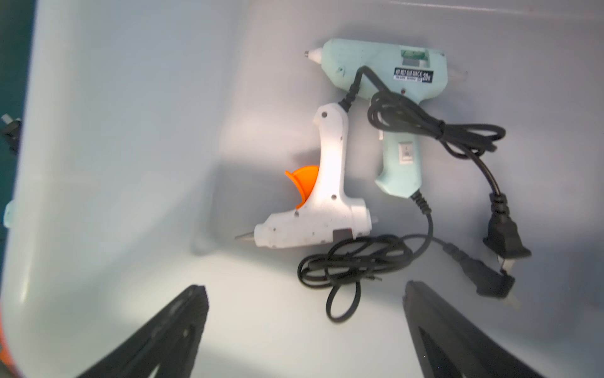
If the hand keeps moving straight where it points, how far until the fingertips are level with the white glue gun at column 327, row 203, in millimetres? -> 91 mm
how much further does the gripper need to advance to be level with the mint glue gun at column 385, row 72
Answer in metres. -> 0.116 m
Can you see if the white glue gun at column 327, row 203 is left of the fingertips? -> No
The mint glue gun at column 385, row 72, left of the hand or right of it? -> Right
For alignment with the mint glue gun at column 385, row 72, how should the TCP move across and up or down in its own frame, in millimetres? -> 58 mm to the right, 85 mm up
